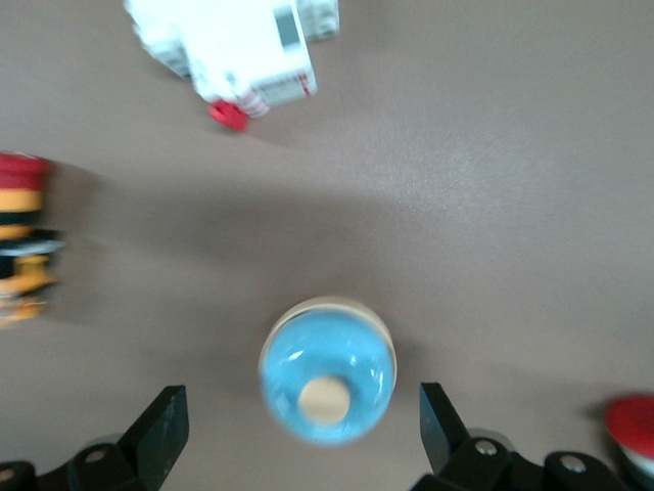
- How far to the left or right of where the gripper is pointing is the bell at pixel (327, 371)? Report lengths in inches.
- right 0.4 in
- What vertical offset, in the gripper frame, lies between the bell at pixel (327, 371) and the gripper's approach axis? Report lengths in inches.
- up 0.4 in
